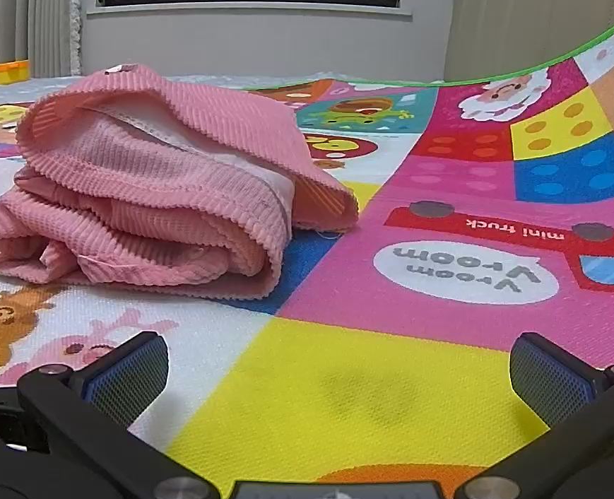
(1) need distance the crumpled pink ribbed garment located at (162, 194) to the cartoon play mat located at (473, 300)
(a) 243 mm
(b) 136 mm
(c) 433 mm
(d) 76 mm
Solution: b
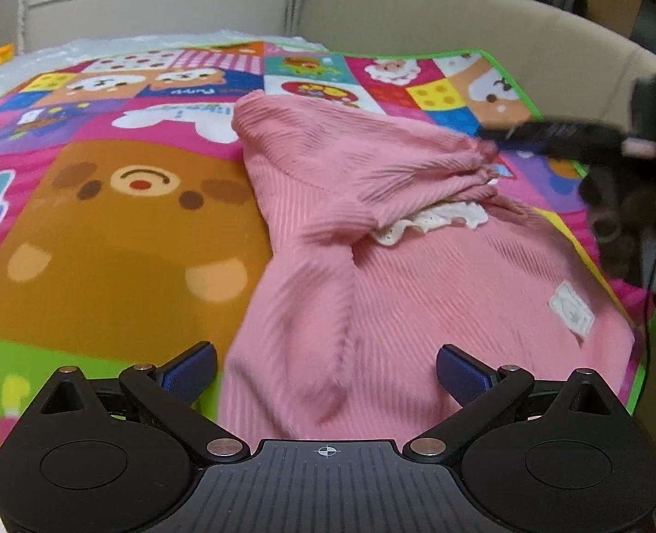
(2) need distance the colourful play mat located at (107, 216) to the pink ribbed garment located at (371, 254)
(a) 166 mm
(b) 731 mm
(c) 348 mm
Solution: a
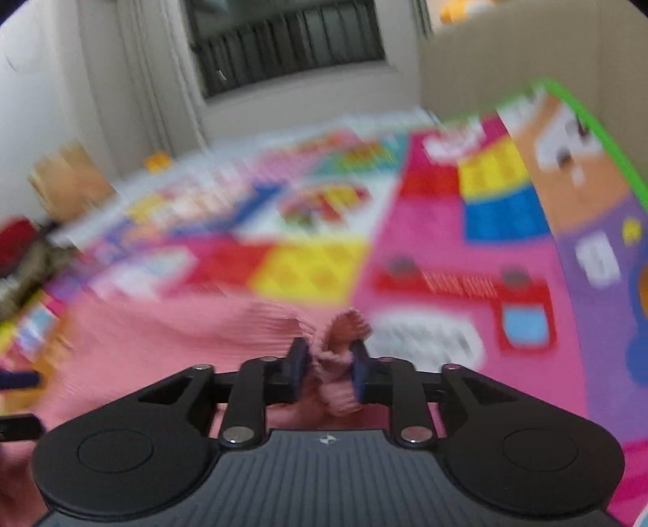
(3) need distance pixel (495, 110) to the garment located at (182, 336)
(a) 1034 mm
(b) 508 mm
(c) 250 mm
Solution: b
